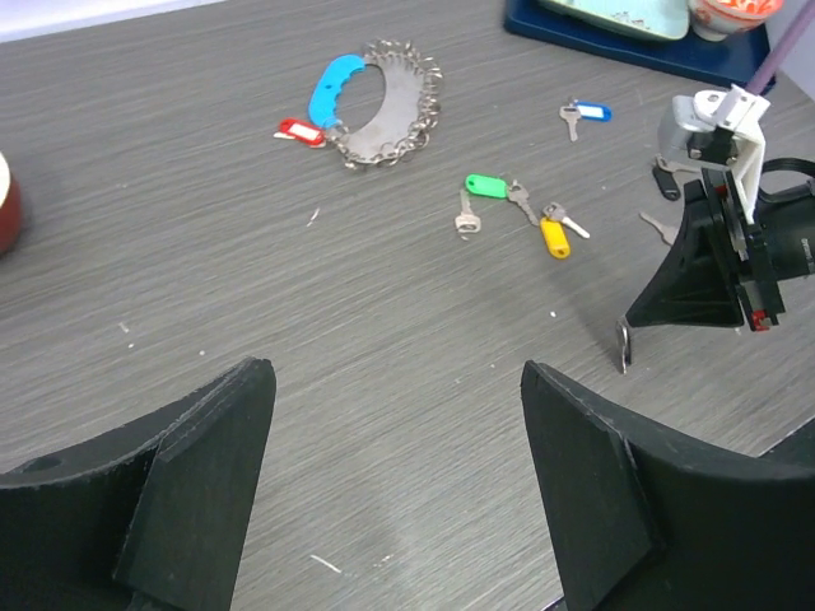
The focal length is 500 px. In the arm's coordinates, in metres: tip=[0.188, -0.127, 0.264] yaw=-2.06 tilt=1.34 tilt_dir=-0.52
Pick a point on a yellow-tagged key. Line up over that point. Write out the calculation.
Yellow-tagged key: at (553, 232)
Spot straight below the gripper: (362, 483)
Gap right in the image: about 0.179 m
Gap up in the image: about 0.237 m
Image right, in the arm's axes = (cos(yaw), sin(yaw)) = (cos(-2.06), sin(-2.06)) = (-0.470, -0.883)
Image up, in the arm's axes = (-sin(yaw), cos(yaw)) = (0.883, -0.470)
Move = gap right * image right + gap up * image up = 0.179 * (-0.470, -0.883) + 0.237 * (0.883, -0.470) = (0.125, -0.269) m
Target = tip + move = (0.188, -0.127) + (0.125, -0.269) = (0.313, -0.396) m
Length of the move = sqrt(0.125^2 + (-0.269)^2) = 0.297 m
Lined up to begin with (within 0.02 m)? 0.297 >= 0.02, so no
